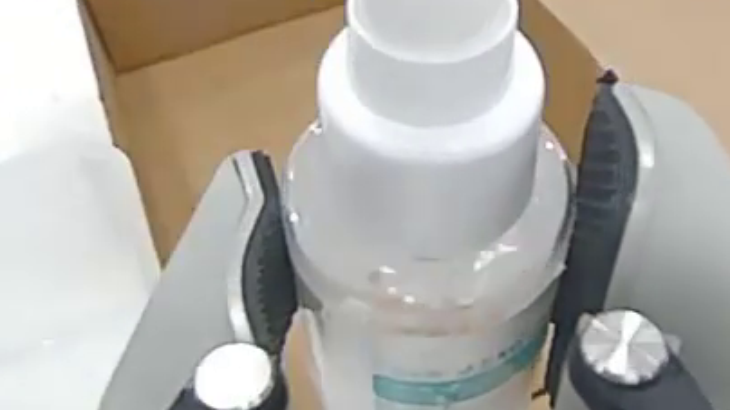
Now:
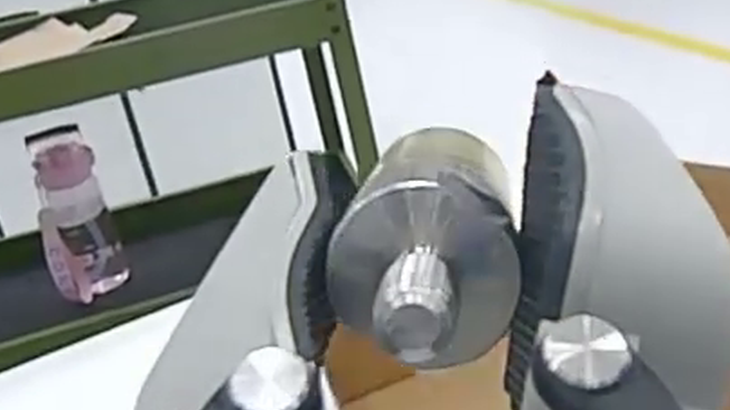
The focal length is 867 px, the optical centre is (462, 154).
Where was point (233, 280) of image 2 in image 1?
moved
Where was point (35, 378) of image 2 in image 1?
out of view
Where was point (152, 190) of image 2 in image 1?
out of view
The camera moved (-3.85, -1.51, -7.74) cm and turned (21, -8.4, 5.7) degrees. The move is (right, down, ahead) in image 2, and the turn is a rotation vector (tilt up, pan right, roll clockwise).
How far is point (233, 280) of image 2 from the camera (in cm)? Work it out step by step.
Match in image 1: it moved, so can't triangulate
Depth by eye ≈ 10.6 cm
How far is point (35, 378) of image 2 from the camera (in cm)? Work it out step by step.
Match in image 1: out of view, so can't triangulate
Depth by eye ≈ 69.1 cm
